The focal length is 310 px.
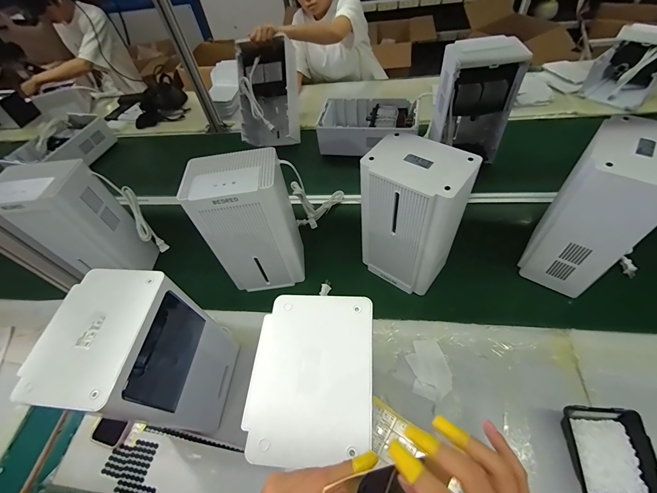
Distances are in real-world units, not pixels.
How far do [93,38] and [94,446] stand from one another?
187.2cm

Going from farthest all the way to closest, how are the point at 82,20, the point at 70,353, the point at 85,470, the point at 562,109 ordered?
the point at 82,20
the point at 562,109
the point at 85,470
the point at 70,353

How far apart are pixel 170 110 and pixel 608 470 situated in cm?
190.3

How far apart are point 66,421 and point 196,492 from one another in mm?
360

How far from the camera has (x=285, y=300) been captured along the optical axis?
421 millimetres

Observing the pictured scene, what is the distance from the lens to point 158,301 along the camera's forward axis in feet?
1.49

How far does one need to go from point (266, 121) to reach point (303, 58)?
21.82 inches

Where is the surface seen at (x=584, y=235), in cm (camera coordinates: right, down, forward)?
(51.9, -2.2, 62.0)

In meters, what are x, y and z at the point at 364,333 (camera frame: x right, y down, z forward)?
(0.046, 0.110, 0.387)

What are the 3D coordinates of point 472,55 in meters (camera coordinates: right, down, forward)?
(0.369, -0.490, 0.783)

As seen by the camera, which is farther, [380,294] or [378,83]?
[378,83]

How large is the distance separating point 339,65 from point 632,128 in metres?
1.22

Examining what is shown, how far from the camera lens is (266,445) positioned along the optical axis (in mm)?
323

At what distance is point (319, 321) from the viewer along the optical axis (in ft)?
1.32

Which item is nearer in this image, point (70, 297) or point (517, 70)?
point (70, 297)

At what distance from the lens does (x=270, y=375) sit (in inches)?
14.50

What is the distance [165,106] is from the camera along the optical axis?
1503 millimetres

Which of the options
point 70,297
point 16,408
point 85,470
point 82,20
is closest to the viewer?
point 70,297

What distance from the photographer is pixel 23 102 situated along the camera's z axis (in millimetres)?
1560

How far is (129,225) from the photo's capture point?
0.84 m

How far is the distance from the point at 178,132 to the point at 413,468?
1.57 metres

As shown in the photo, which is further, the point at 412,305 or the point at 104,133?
the point at 104,133

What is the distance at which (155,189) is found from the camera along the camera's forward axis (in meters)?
1.47
